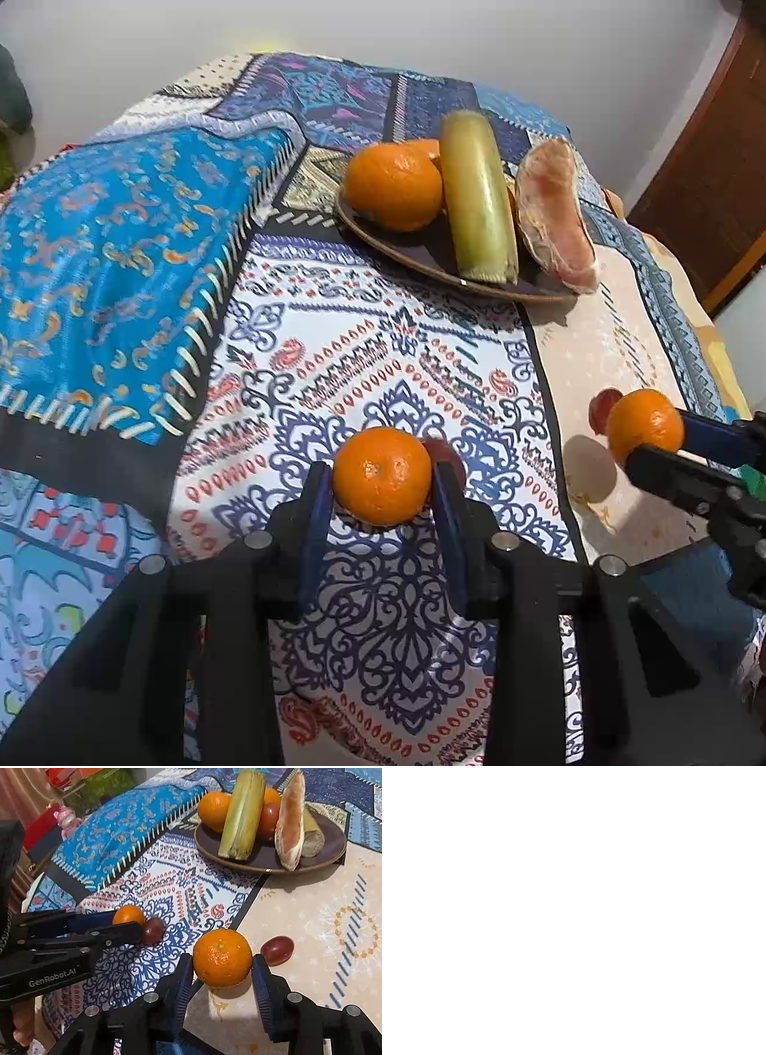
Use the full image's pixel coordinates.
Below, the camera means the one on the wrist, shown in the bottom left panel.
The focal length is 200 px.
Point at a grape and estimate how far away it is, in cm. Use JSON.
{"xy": [153, 929], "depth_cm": 17.4}
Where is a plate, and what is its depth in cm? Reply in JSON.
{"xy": [329, 856], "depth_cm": 18.4}
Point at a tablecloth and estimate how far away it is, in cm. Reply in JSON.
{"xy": [339, 898], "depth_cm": 17.6}
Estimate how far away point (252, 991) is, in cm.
14.2
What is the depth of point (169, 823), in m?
0.277
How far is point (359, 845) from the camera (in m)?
0.226
